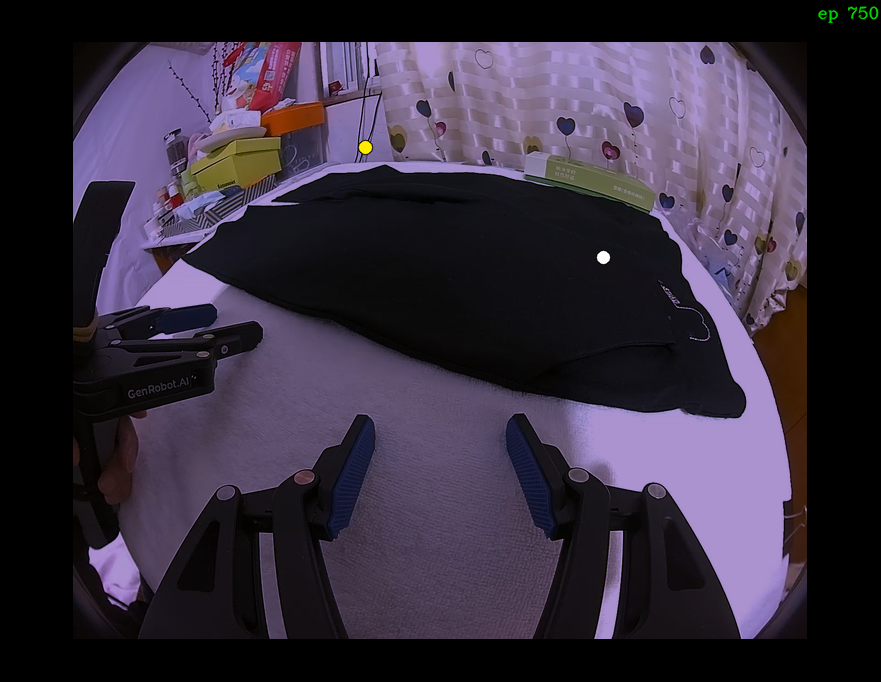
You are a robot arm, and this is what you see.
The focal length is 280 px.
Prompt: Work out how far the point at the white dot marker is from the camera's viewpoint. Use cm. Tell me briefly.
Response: Around 19.8 centimetres.

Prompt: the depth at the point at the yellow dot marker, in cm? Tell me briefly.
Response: About 63.9 centimetres.

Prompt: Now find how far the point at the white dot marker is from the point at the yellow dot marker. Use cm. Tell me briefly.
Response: Roughly 75.0 centimetres.

